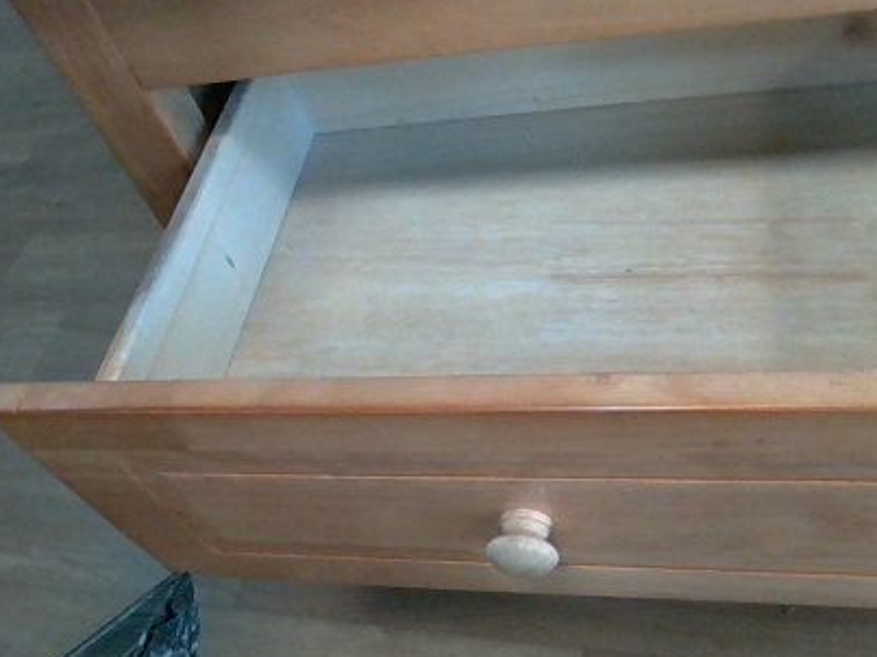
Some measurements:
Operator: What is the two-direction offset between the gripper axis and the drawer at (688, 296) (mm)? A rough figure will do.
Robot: 95 mm right, 91 mm down
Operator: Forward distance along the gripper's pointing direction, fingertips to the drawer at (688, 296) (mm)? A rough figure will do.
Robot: 298 mm
